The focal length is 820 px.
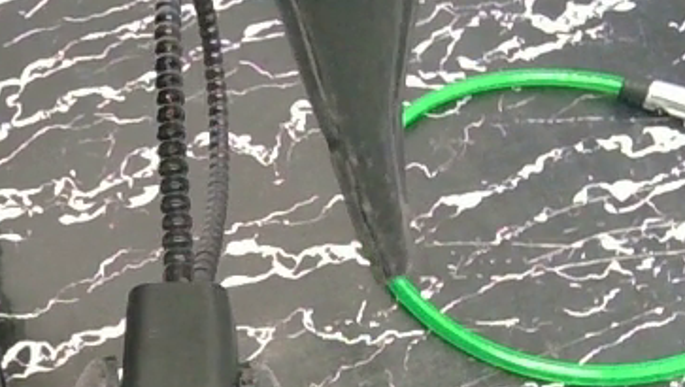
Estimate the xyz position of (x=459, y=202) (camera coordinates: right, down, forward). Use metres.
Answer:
(0.080, 0.008, 0.610)

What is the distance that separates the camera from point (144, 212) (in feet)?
1.96

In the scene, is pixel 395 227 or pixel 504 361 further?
pixel 504 361

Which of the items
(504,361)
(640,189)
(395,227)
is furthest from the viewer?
(640,189)

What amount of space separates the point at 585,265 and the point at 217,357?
48.7 cm

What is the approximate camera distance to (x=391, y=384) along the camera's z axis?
0.52 meters

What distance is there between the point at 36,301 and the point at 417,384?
267 mm

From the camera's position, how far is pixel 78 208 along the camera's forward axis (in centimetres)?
60.0

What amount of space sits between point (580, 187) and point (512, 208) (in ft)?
0.17

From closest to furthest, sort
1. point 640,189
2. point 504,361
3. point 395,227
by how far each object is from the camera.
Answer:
point 395,227, point 504,361, point 640,189

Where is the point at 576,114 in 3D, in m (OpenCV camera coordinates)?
(0.171, -0.057, 0.664)

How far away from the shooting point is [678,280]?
22.66 inches

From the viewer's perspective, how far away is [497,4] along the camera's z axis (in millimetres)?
738

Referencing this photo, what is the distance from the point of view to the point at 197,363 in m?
0.13

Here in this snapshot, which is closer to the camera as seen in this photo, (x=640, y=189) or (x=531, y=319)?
(x=531, y=319)

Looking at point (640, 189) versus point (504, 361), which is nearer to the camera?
point (504, 361)

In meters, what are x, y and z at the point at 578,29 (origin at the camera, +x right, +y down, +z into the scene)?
(0.185, -0.130, 0.719)

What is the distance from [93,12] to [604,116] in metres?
0.44

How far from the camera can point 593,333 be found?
54.9 centimetres

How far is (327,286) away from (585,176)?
20.6cm

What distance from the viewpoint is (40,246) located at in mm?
578

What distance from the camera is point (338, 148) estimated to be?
0.409 feet

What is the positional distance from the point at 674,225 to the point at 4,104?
0.52 metres
